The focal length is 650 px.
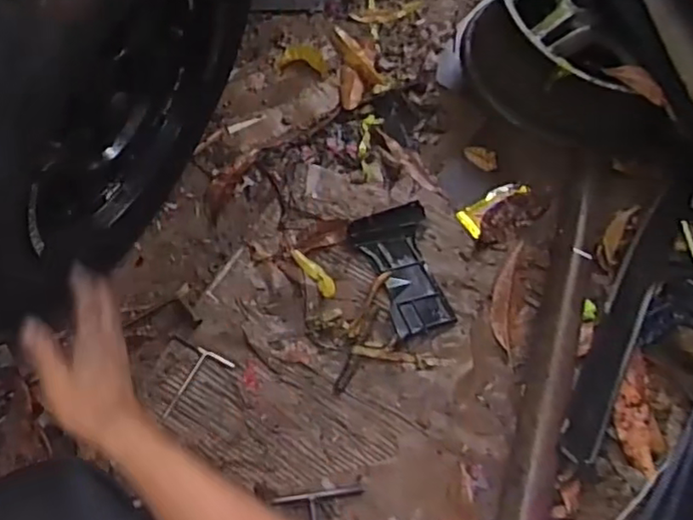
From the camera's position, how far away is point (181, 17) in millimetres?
843

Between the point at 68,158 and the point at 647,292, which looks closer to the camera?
the point at 68,158

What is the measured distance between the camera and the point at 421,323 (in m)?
1.070

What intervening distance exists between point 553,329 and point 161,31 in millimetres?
757

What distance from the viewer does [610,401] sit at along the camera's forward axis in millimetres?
1082

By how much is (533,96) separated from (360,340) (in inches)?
24.69

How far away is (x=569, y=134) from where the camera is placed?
1.343m

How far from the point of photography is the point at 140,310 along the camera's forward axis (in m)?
1.005

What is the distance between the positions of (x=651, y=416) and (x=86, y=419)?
0.899 meters

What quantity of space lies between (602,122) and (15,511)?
1173 mm

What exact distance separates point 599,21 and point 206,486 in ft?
3.838

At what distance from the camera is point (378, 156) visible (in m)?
1.236

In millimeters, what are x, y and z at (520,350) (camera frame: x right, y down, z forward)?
(271, 141, 1097)

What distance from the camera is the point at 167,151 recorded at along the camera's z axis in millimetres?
1001

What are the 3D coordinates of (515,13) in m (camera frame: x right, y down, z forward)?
(0.313, -0.465, 1.255)

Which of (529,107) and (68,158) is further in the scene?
(529,107)

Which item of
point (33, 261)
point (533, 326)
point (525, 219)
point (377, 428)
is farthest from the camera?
point (525, 219)

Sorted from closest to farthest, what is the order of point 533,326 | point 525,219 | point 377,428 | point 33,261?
1. point 33,261
2. point 377,428
3. point 533,326
4. point 525,219

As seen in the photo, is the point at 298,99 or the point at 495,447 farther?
the point at 298,99

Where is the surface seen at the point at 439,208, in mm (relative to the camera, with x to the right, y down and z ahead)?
(160, -94, 1189)

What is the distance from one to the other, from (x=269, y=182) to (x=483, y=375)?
482 millimetres

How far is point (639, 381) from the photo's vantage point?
1.121 m

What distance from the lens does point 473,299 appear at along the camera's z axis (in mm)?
1140
